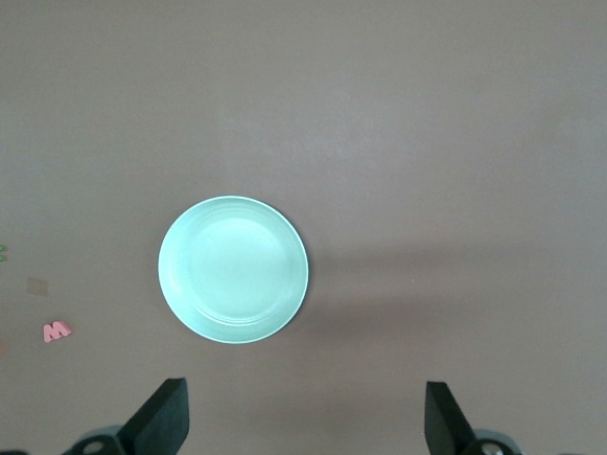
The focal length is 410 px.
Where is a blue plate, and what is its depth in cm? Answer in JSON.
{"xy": [233, 264], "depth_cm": 55.3}
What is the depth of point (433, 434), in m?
0.136
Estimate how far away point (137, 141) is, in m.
0.539
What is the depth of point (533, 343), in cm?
56.1
